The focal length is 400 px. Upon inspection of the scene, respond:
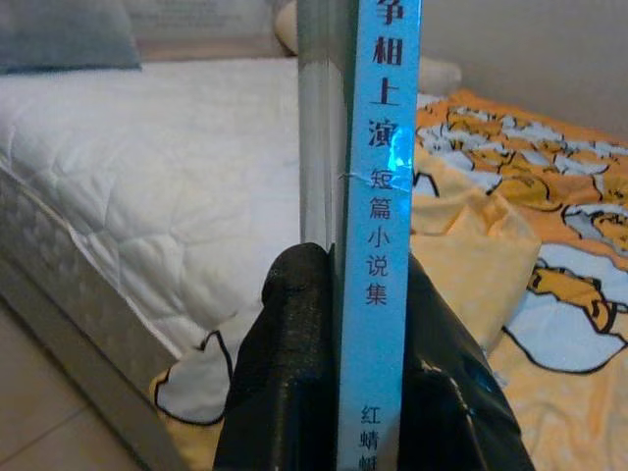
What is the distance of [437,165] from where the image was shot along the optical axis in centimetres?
54.2

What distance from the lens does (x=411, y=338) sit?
2.50 inches

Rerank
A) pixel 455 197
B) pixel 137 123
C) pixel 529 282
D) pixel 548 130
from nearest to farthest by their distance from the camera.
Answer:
pixel 529 282
pixel 455 197
pixel 137 123
pixel 548 130

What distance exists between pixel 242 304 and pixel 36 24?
34.51 inches

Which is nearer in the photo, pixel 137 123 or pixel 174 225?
pixel 174 225

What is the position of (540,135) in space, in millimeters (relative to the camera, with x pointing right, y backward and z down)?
(583, -1044, -262)

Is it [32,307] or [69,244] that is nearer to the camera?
[69,244]

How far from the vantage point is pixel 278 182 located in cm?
61.3

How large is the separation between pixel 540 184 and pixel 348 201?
73.3 cm

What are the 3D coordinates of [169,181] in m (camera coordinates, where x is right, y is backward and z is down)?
(-0.217, -0.587, -0.080)

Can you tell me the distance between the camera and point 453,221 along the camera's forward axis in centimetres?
46.4

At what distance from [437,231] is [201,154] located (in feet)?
1.36

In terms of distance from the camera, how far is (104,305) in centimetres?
55.7

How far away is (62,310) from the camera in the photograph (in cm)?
68.8

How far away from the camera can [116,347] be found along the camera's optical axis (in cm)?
58.2

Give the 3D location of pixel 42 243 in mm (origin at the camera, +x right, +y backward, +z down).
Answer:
(-442, -640, 13)

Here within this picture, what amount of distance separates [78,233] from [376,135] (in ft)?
2.00

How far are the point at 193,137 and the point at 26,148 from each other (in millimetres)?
266

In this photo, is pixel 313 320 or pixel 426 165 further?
pixel 426 165

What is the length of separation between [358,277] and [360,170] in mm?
16

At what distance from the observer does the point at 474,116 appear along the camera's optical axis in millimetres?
1111

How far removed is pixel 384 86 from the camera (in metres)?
0.06

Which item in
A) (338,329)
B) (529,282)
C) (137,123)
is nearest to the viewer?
(338,329)
